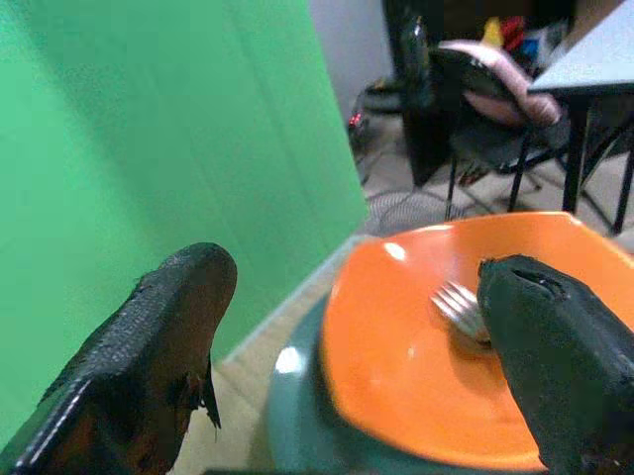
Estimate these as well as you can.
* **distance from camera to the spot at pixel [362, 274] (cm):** 32.2
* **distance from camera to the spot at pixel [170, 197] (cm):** 29.8
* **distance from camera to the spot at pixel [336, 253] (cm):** 44.3
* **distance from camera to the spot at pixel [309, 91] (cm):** 37.9
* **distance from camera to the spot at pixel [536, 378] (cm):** 7.9
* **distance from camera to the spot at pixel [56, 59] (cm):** 23.6
